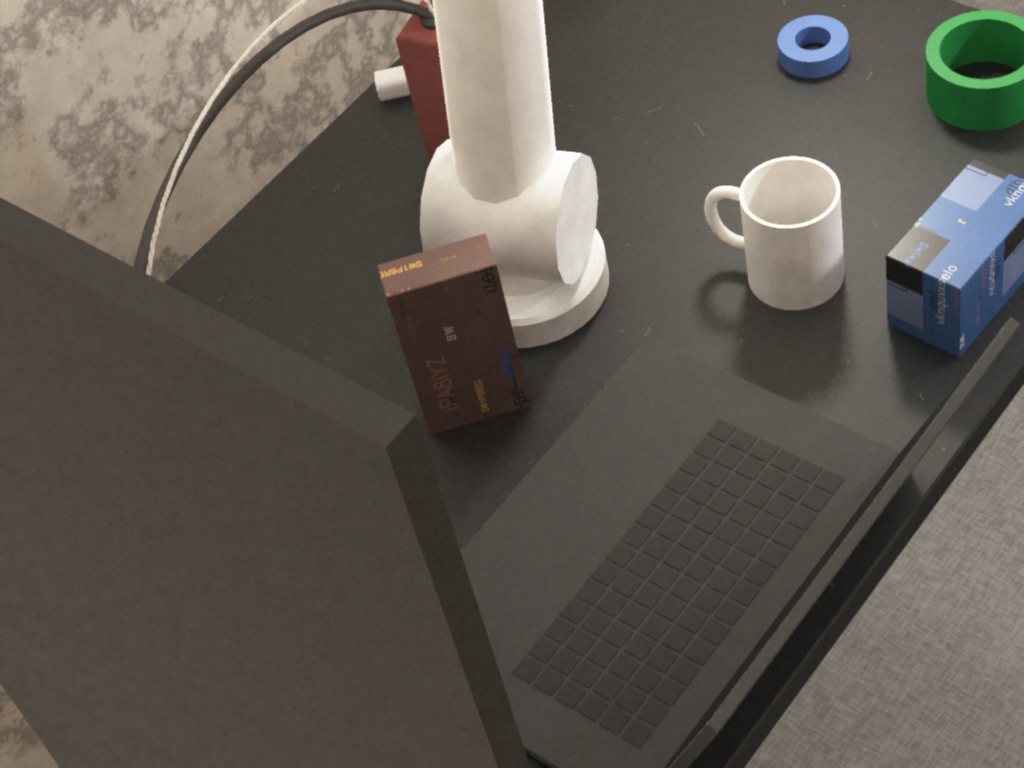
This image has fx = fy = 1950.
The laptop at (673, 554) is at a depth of 1.42 meters.
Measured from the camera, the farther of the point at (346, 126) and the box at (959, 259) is the point at (346, 126).
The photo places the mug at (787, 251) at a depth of 1.51 meters.
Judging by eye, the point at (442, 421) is 1.53 meters from the camera.
